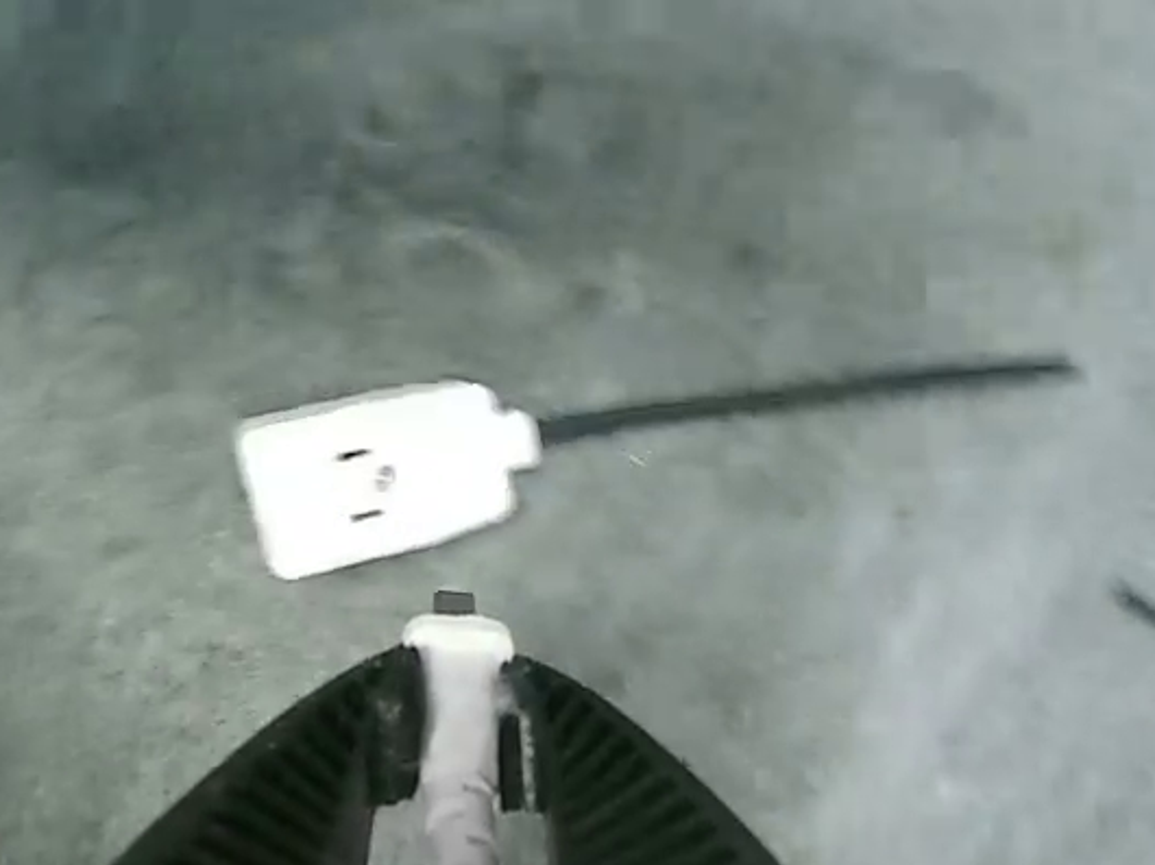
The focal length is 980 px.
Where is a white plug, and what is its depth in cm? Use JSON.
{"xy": [399, 469], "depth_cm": 18.4}
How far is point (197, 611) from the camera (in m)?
0.202
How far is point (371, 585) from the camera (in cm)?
21.0
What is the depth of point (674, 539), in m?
0.225
